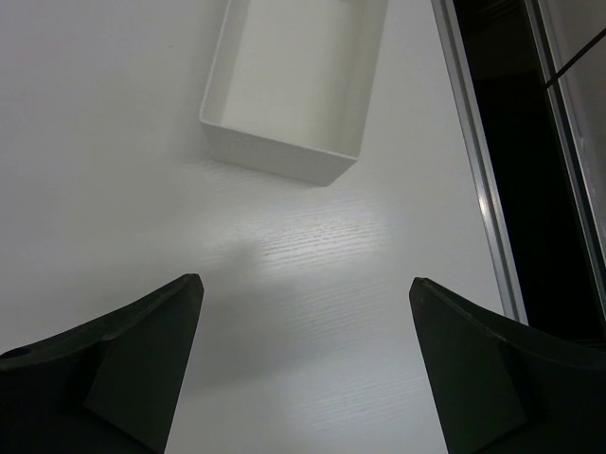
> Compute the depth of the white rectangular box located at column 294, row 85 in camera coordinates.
about 37.3 cm
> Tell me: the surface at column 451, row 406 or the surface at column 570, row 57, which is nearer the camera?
the surface at column 451, row 406
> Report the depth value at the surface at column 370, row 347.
about 36.7 cm
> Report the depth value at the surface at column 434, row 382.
about 12.2 cm
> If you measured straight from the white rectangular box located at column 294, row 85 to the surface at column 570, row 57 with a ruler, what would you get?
about 37.9 cm
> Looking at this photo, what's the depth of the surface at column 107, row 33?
about 34.6 cm
